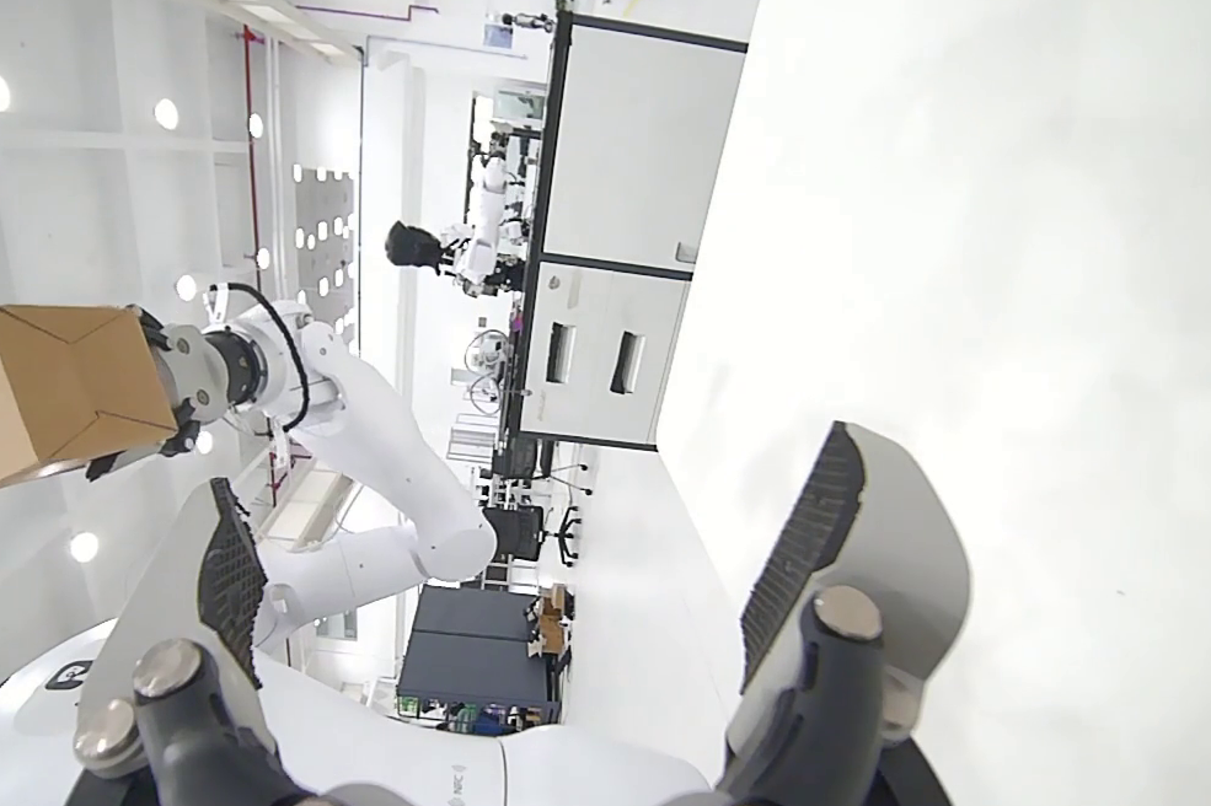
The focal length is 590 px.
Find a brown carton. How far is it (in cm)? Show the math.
Location: (31, 391)
Edges: (18, 305), (67, 468)
Apparent size = sqrt((67 - 18)^2 + (468 - 305)^2) = 170 px
Physical size ≈ 8.7 cm
Depth = focal length * physical size / apparent size = 590 * 8.7 / 170 = 30.2 cm
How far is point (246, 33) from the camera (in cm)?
609.4
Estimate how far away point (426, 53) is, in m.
6.310
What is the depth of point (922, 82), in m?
0.362
